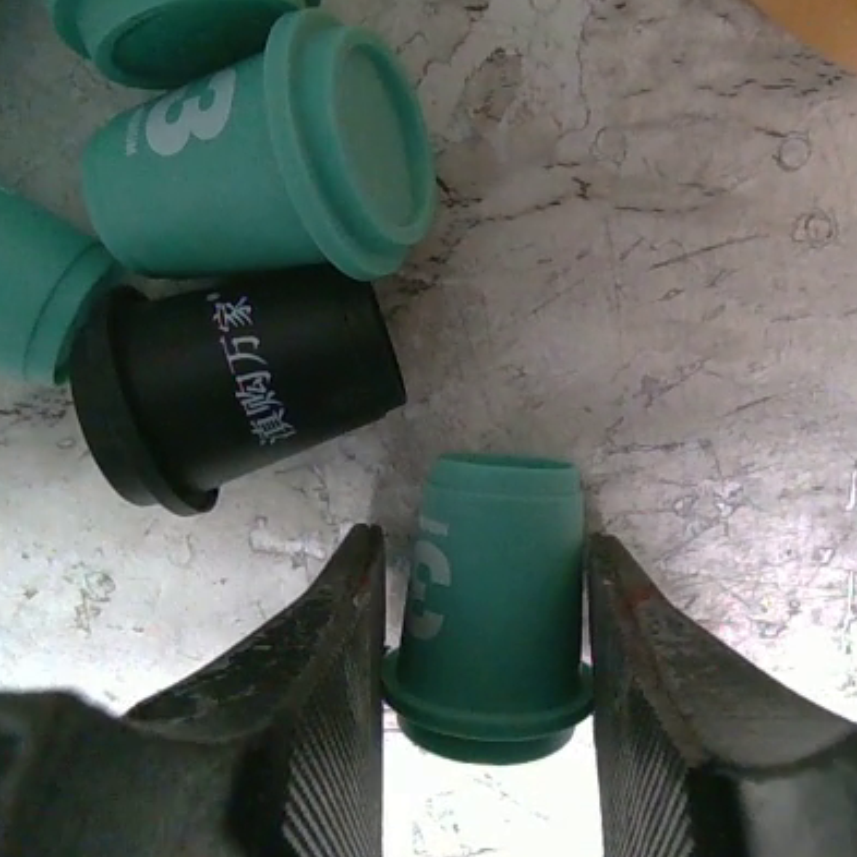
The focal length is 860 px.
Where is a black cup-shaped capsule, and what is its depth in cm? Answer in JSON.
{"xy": [208, 384], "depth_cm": 11.9}
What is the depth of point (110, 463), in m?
0.121
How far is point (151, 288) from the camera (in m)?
0.138
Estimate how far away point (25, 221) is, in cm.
12.6
